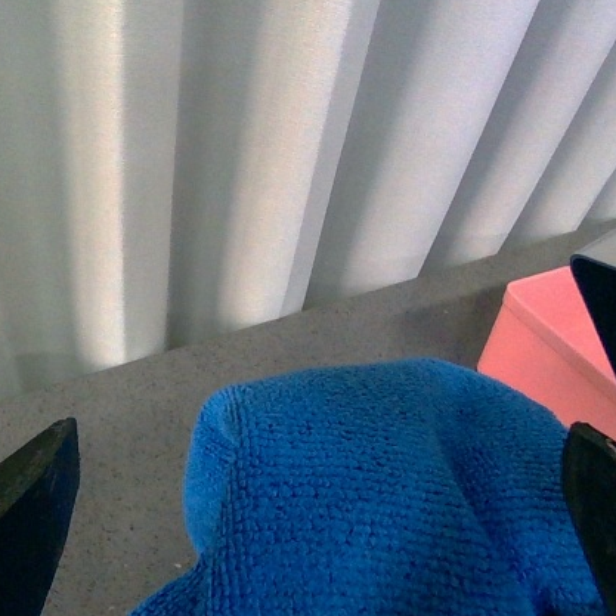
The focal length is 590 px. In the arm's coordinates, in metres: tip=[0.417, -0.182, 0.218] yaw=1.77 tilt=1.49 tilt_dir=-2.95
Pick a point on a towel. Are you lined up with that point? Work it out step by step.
Towel: at (383, 520)
Spot straight below the gripper: (311, 465)
Offset right in the image ≈ 0.011 m
Offset up in the image ≈ -0.010 m
Image right, in the arm's axes = (cos(yaw), sin(yaw)) = (cos(1.77), sin(1.77)) = (-0.198, 0.980)
Image up, in the arm's axes = (-sin(yaw), cos(yaw)) = (-0.980, -0.198)
Move = offset right · image right + offset up · image up = 0.011 · (-0.198, 0.980) + (-0.010) · (-0.980, -0.198) = (0.008, 0.013) m
New position = tip + move = (0.417, -0.182) + (0.008, 0.013) = (0.425, -0.169) m
Distance to move = √(0.008² + 0.013²) = 0.015 m
Lined up (within 0.02 m)? 0.015 < 0.02, so yes
